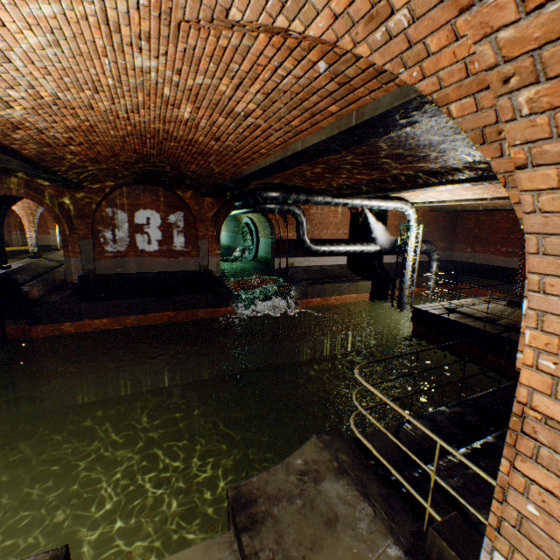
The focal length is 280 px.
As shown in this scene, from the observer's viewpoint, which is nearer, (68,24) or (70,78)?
(68,24)

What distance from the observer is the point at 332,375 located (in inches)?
601

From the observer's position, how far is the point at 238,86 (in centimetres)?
309

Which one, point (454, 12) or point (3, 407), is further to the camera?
point (3, 407)

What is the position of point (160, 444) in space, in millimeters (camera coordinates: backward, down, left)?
(-10672, 6286, 4552)

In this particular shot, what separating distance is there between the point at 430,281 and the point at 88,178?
19.1m

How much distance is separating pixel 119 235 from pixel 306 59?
12907 millimetres

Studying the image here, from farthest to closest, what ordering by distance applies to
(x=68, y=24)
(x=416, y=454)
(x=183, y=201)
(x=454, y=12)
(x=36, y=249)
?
(x=36, y=249)
(x=183, y=201)
(x=416, y=454)
(x=68, y=24)
(x=454, y=12)

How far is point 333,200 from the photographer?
12.0 m

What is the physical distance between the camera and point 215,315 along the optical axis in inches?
517

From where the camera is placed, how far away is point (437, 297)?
19.4 metres

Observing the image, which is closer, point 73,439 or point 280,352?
point 73,439

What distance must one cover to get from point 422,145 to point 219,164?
4.44 metres

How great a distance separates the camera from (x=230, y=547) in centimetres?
322

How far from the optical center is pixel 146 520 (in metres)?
8.16

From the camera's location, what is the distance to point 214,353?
13.5 m

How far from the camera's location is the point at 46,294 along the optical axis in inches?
477

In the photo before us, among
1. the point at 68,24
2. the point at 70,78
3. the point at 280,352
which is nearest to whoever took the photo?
the point at 68,24

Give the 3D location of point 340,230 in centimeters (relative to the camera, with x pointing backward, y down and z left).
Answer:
(-1775, -313, -386)

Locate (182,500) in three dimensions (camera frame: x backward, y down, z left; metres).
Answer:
(-8.75, 6.90, 3.05)

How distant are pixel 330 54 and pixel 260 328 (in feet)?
42.6

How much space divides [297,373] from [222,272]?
331 inches

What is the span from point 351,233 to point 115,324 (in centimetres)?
1401
